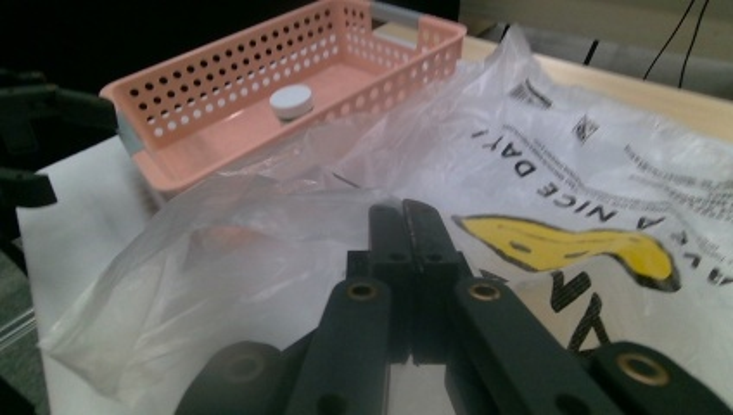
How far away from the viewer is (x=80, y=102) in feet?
0.914

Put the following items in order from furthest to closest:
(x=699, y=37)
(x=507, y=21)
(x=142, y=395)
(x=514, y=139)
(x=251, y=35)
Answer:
1. (x=507, y=21)
2. (x=699, y=37)
3. (x=251, y=35)
4. (x=514, y=139)
5. (x=142, y=395)

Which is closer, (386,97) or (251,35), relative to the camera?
(386,97)

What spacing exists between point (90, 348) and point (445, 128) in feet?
0.975

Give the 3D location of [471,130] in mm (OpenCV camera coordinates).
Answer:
(86, -62, 306)

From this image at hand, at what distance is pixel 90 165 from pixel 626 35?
59.39 inches

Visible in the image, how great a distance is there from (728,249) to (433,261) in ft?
0.835

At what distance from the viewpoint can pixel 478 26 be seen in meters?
2.023

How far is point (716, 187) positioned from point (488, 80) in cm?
17.4

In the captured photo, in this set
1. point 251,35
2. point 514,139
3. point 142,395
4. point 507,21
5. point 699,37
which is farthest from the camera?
point 507,21

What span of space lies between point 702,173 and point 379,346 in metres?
0.307

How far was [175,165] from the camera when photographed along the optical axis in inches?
15.37

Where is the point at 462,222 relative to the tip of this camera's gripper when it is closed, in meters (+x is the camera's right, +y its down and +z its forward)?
(0.061, 0.005, 0.162)

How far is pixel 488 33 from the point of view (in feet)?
6.689

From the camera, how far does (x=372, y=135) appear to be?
31.4 cm

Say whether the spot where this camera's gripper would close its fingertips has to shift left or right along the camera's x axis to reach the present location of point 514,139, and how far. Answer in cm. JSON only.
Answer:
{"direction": "right", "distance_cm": 10.7}

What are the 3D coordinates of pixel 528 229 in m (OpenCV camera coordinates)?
(0.113, 0.016, 0.262)

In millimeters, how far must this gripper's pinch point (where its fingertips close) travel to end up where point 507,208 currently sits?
188

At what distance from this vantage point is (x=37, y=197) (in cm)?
21.2

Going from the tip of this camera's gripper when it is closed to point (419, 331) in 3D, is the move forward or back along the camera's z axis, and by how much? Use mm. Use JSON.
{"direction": "back", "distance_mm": 32}

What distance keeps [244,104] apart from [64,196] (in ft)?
0.712

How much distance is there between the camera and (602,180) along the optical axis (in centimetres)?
27.3

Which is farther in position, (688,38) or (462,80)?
(688,38)

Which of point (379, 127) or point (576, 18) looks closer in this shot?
point (379, 127)

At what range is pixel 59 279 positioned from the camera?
31.9 cm

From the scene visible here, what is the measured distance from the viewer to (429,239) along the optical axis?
0.292 ft

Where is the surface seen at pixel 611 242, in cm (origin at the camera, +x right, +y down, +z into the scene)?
(15.8, 2.3, 24.0)
